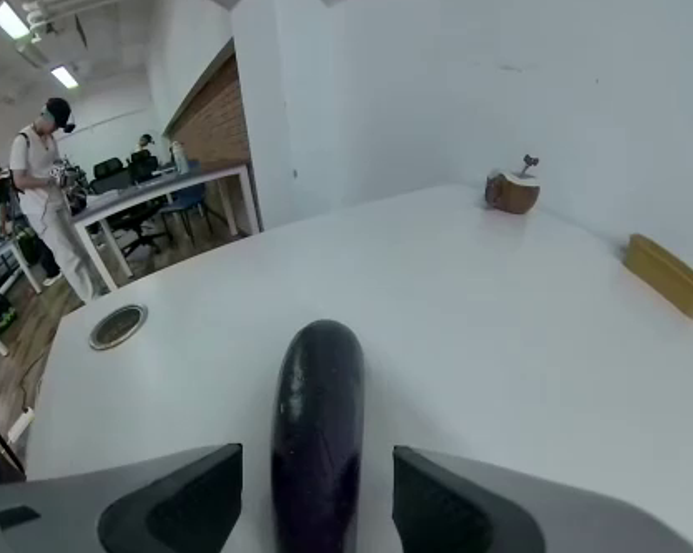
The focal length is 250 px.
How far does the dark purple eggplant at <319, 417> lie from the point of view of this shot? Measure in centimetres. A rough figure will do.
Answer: 9 cm from the camera.
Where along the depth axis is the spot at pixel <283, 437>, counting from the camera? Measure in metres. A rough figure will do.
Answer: I'd say 0.09 m.
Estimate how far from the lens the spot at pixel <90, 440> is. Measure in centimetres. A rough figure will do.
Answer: The spot at pixel <90, 440> sits about 9 cm away.
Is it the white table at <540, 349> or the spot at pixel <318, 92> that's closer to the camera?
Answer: The white table at <540, 349> is in front.
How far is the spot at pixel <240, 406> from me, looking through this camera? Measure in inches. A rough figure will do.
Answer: 5 in.
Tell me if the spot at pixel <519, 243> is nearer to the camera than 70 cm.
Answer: yes
